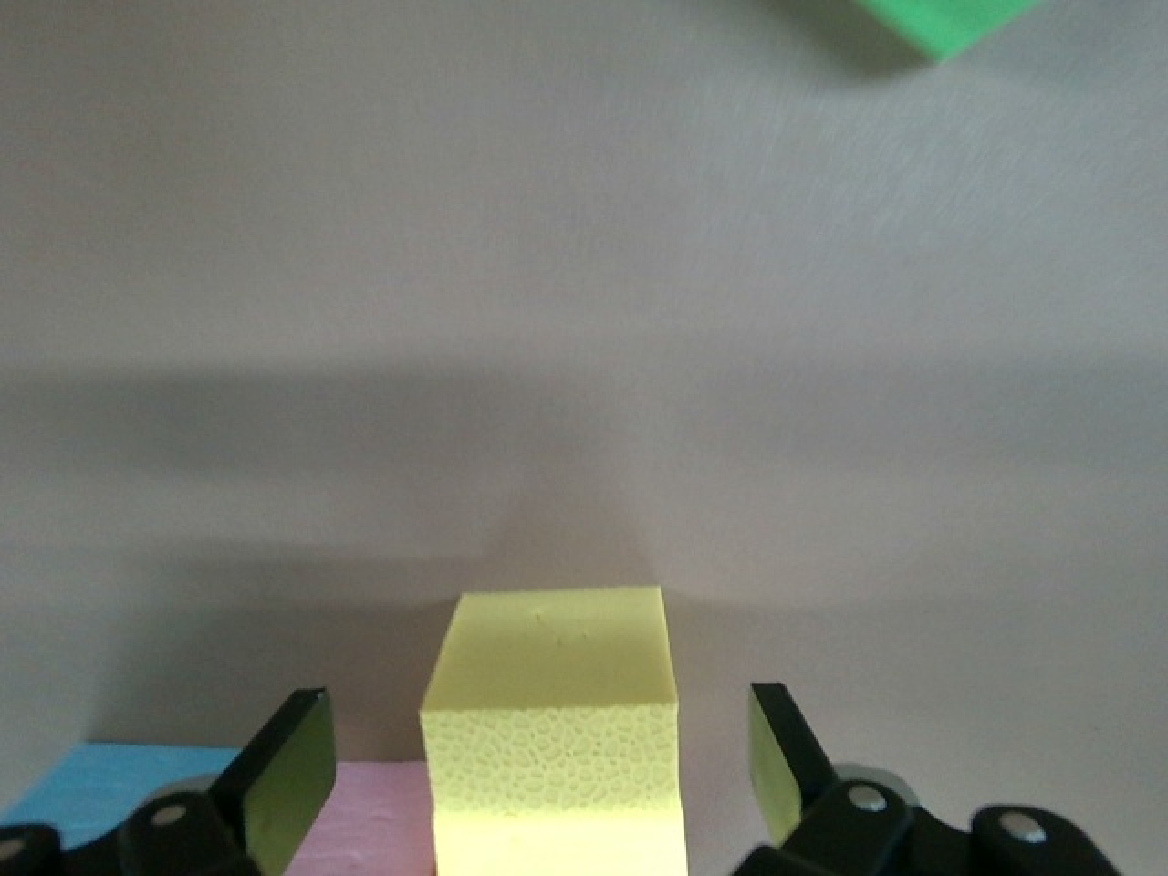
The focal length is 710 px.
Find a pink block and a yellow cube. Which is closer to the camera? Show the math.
Pink block: pixel (371, 829), depth: about 21.4 cm
Yellow cube: pixel (550, 710), depth: about 15.1 cm
Depths: 15.1 < 21.4
Closer: yellow cube
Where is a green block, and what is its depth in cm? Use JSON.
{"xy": [942, 28], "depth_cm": 16.9}
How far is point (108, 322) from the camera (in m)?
0.20
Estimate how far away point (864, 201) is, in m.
0.19
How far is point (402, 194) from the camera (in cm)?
18.9
